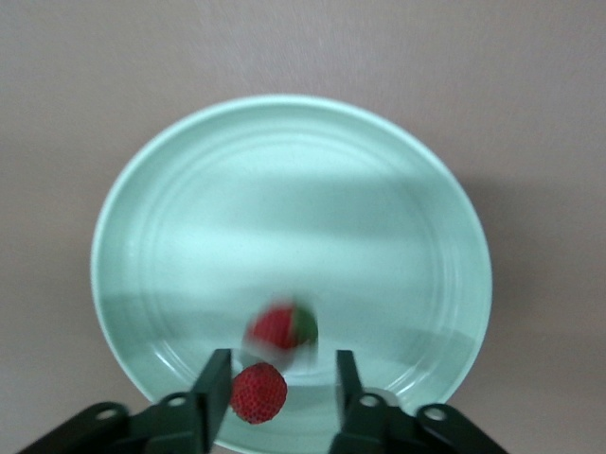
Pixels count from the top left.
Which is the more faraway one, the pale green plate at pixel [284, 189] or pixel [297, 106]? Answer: pale green plate at pixel [284, 189]
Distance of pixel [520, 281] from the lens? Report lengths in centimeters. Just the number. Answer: 19.6
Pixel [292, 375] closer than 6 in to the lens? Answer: no
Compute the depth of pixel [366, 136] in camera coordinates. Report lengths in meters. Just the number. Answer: 0.167
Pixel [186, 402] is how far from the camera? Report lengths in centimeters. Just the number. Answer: 11.5
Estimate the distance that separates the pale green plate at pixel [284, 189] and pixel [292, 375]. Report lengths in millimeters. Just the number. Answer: 113
